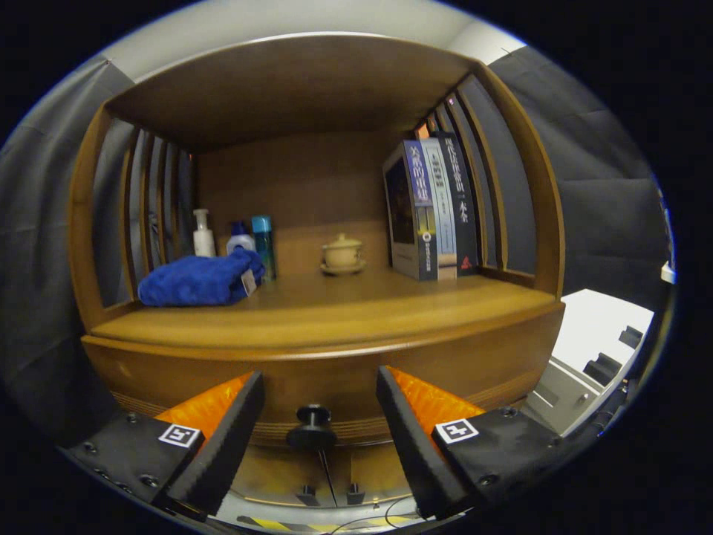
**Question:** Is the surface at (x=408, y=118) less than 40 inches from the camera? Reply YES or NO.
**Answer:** YES

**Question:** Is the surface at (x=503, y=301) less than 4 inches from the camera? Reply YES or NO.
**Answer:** NO

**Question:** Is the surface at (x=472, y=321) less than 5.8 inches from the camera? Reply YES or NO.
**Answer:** NO

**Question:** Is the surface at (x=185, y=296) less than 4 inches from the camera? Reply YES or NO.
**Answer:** NO

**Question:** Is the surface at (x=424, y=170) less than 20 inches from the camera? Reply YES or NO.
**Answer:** YES

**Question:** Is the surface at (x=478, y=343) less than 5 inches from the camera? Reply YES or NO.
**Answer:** NO

